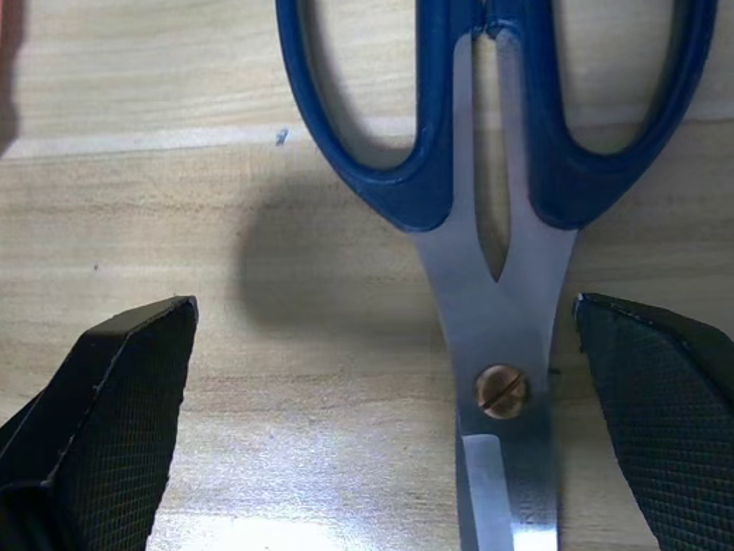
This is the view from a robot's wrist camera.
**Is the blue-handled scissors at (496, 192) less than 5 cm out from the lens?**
No

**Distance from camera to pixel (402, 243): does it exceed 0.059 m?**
Yes

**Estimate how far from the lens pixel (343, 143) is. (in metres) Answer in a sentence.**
From the lens, pixel (343, 143) is about 0.116 m away.

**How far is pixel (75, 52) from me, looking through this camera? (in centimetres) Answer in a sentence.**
Pixel (75, 52) appears at a camera distance of 13.0 cm.

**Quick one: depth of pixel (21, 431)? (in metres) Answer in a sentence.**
The camera is separated from pixel (21, 431) by 0.061 m.

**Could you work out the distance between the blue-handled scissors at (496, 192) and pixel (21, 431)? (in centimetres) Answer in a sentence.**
distance from the blue-handled scissors at (496, 192) to pixel (21, 431) is roughly 8.7 cm

